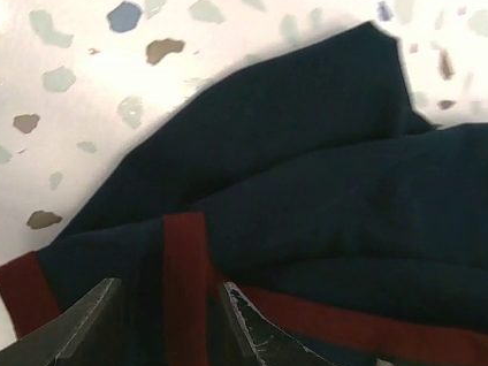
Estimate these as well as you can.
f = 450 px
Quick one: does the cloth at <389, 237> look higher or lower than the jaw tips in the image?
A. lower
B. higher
B
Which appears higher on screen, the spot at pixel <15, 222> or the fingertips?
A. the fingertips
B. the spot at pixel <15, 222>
B
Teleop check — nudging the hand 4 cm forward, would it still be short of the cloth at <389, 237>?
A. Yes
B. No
A
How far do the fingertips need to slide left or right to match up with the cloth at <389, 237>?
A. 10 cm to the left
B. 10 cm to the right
B
